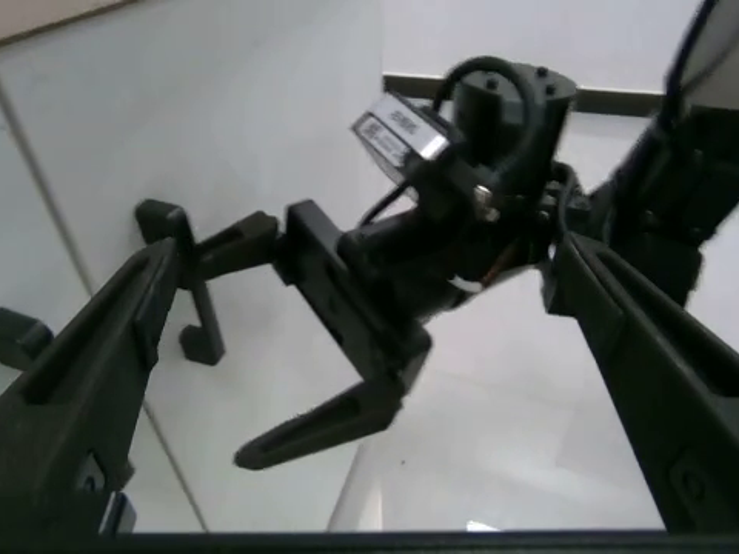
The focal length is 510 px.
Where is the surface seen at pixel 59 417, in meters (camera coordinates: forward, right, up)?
(0.073, -0.047, -0.021)

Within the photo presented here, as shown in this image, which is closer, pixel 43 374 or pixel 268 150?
pixel 43 374

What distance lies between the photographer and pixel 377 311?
0.230 meters

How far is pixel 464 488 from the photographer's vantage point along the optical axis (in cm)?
82.3

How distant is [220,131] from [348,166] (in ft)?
0.709

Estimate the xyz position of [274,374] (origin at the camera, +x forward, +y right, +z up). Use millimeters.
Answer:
(431, -82, -84)

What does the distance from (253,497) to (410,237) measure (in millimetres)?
325

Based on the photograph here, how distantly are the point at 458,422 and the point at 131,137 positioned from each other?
78.5 centimetres

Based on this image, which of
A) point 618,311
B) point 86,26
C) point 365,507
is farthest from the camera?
point 365,507

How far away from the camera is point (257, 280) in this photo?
14.67 inches

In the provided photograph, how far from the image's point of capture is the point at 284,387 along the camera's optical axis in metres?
0.454

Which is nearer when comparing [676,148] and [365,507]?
[676,148]

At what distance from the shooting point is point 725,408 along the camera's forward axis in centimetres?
8.0

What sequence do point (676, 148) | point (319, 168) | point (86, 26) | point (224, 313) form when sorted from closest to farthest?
1. point (86, 26)
2. point (676, 148)
3. point (224, 313)
4. point (319, 168)

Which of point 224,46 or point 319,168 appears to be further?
point 319,168

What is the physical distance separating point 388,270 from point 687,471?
156mm

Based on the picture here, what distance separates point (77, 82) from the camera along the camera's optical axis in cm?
20.0

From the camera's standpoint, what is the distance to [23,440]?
69 mm

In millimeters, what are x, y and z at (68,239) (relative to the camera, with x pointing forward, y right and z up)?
(212, -131, 16)

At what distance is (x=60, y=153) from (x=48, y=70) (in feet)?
0.105

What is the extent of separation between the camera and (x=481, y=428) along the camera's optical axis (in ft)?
2.931

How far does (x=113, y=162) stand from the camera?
22.7cm

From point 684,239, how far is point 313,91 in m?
0.278
